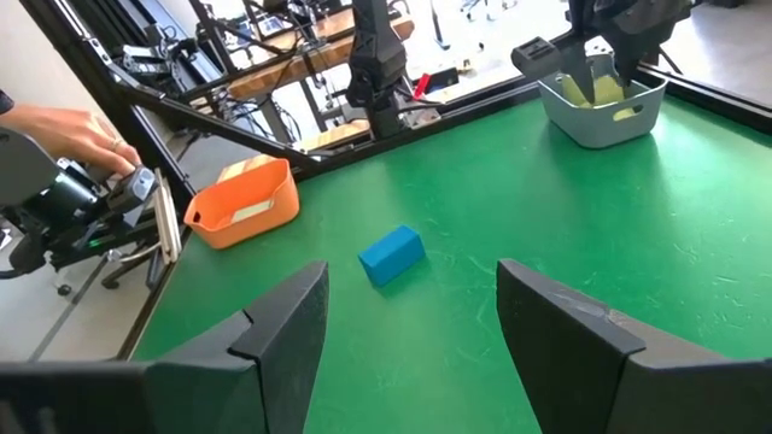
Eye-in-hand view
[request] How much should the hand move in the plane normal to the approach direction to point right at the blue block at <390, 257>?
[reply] You'd move 0.1 centimeters to the left and 12.2 centimeters down.
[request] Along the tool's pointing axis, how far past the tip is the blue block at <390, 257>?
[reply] About 25.1 centimeters, forward only.
